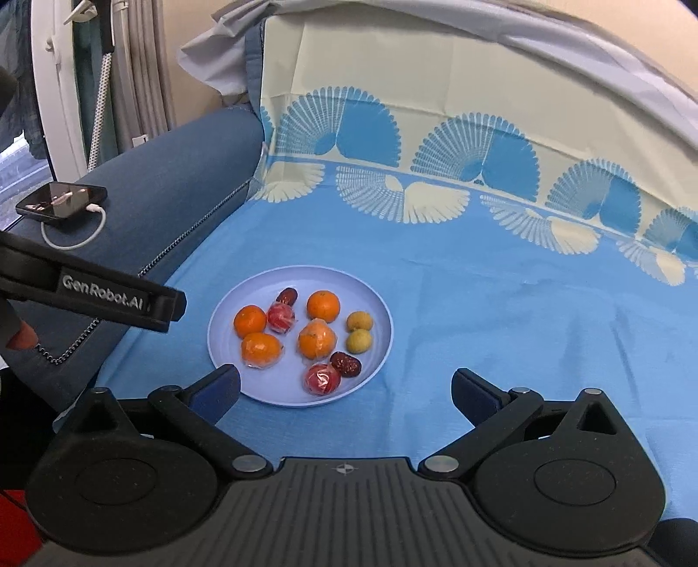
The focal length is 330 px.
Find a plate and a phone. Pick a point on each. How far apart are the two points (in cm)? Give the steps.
Plate: pixel (277, 384), depth ≈ 30.9 cm
Phone: pixel (78, 196), depth ≈ 28.3 cm
Gap in the image plane ≈ 33.1 cm
Depth gap = 30.9 - 28.3 = 2.6 cm
Straight-line distance = √(gap in the image plane² + depth gap²) = √(33.1² + 2.6²) = 33.2 cm
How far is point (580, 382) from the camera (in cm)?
30.1
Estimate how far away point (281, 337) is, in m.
0.354
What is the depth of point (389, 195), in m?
0.615
